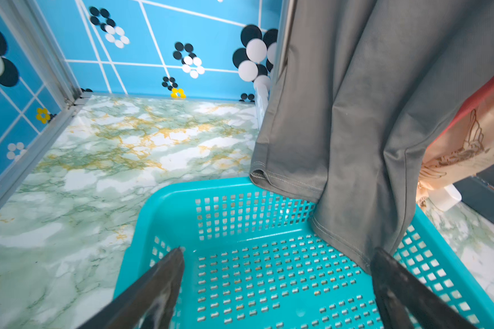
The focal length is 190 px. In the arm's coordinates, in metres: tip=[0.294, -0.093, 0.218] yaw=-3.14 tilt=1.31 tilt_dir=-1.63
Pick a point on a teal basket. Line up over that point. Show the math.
Teal basket: at (267, 277)
Spot straight below the gripper: (239, 326)
Error right in the picture ≈ 0.033 m
Error up in the picture ≈ 0.050 m
Picture right, in the arm's axes = (cos(yaw), sin(yaw)) = (cos(-3.14), sin(-3.14)) = (-1.000, -0.002)
Picture up, in the arm's axes = (-sin(yaw), cos(yaw)) = (0.002, -1.000)
Move = error right × picture right + error up × picture up = 0.033 × (-1.000, -0.002) + 0.050 × (0.002, -1.000) = (-0.033, -0.050) m
Goal = tip + move = (0.294, -0.093) + (-0.033, -0.050) = (0.261, -0.143) m
Length of the move = √((-0.033)² + (-0.050)²) = 0.060 m
Lined up before moving (within 0.02 m)? 0.060 ≥ 0.02, so no
